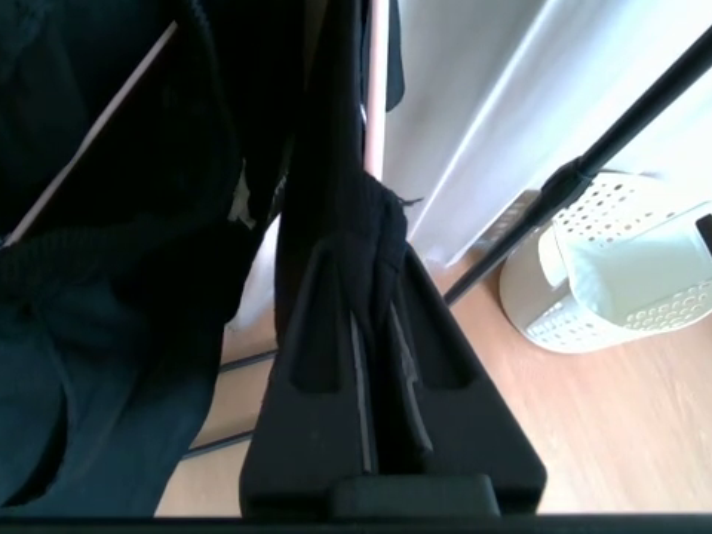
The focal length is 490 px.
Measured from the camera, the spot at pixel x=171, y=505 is 41 inches away.
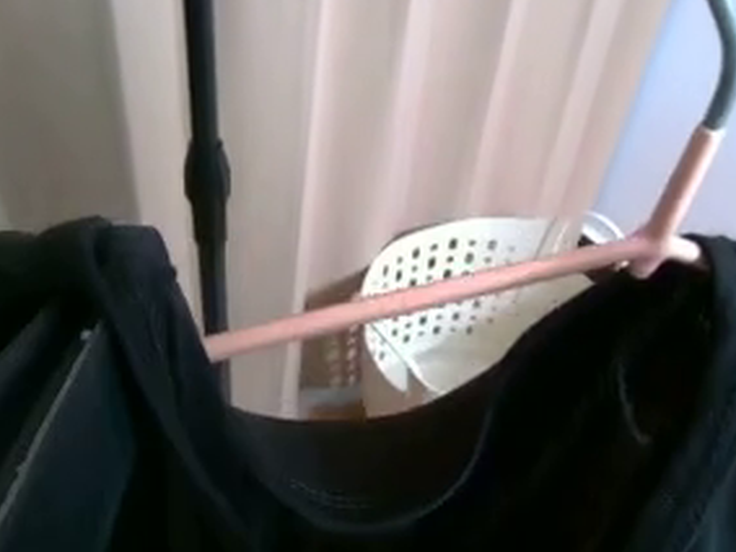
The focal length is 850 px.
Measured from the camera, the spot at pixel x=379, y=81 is 43 inches away.
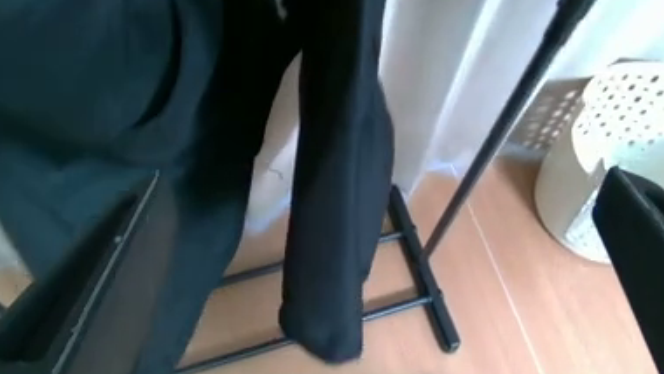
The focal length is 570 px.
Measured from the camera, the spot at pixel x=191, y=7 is 13 inches away.
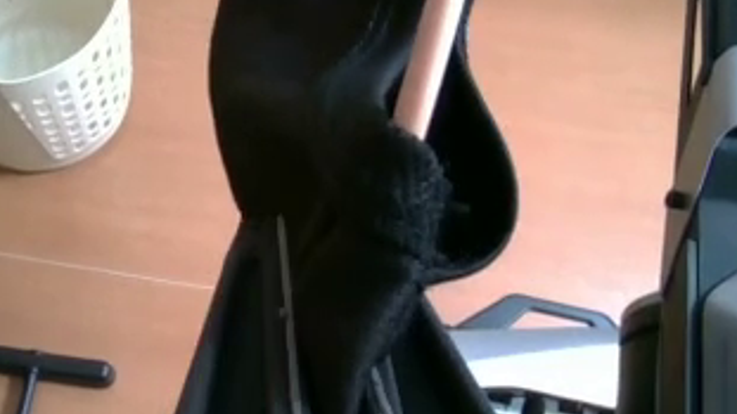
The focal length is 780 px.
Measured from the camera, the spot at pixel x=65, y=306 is 49 inches away.
